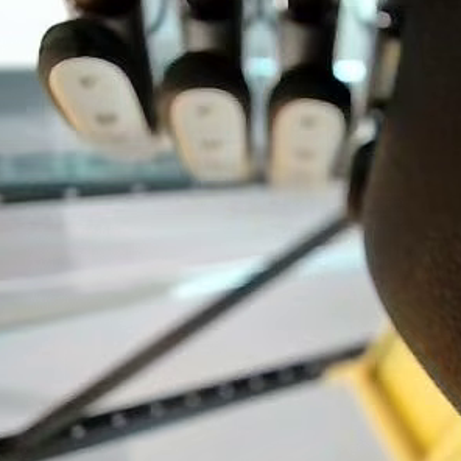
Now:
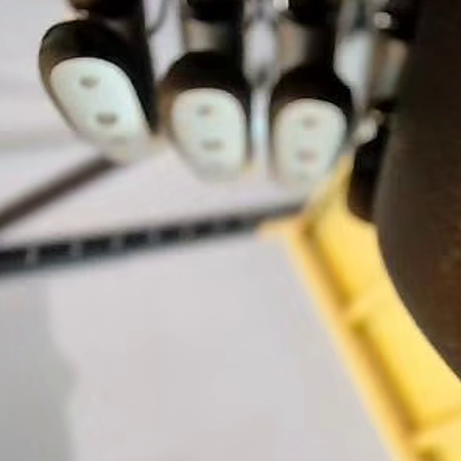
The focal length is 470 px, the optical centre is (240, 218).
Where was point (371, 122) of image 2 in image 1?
on the gripper
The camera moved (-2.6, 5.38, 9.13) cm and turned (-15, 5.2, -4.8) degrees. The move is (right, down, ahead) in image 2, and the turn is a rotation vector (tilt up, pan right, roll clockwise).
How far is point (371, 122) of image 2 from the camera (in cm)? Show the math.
In image 1: it moves with the camera, so can't triangulate
Depth by eye: about 9.8 cm
